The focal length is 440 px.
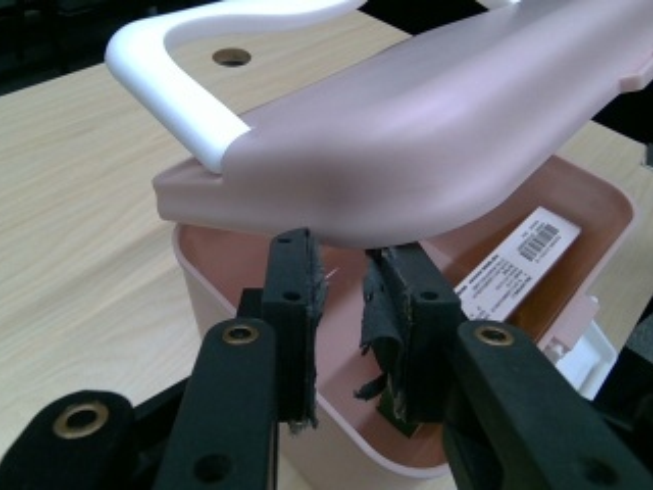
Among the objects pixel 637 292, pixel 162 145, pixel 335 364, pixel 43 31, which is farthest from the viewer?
pixel 43 31

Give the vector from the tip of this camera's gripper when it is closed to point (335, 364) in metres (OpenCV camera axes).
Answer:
(0.002, 0.074, 0.191)

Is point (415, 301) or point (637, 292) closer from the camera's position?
point (415, 301)

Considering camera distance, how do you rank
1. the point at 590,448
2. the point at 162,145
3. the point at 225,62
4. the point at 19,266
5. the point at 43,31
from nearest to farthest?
the point at 590,448, the point at 19,266, the point at 162,145, the point at 225,62, the point at 43,31

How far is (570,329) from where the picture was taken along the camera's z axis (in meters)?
0.193

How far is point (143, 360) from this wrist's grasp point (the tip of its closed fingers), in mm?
228

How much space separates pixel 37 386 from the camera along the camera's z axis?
0.271 meters

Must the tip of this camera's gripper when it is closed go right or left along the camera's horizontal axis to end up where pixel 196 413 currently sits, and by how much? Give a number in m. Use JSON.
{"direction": "left", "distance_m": 0.020}

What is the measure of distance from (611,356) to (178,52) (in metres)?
0.564

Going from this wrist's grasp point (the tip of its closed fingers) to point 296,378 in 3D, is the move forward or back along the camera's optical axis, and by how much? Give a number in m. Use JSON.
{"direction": "back", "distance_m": 0.036}

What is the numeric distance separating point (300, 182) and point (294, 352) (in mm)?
45

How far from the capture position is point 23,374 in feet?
0.901

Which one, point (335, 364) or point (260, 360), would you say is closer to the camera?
point (260, 360)

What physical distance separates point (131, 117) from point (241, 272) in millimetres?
289

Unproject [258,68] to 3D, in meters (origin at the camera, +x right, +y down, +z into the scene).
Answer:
(-0.086, -0.222, 0.551)

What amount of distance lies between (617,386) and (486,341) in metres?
0.410

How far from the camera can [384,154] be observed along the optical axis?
0.091m

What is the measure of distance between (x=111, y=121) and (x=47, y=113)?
68mm

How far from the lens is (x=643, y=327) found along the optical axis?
114.5 cm

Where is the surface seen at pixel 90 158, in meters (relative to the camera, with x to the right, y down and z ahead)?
(-0.226, -0.083, 0.412)

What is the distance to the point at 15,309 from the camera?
30.3 centimetres

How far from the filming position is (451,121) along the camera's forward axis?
92 millimetres

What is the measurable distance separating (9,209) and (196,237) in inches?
9.77

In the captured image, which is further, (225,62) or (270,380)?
(225,62)

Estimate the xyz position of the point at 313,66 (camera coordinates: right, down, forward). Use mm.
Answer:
(-18, -229, 567)

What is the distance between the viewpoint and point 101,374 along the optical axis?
0.922ft

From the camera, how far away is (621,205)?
259 mm
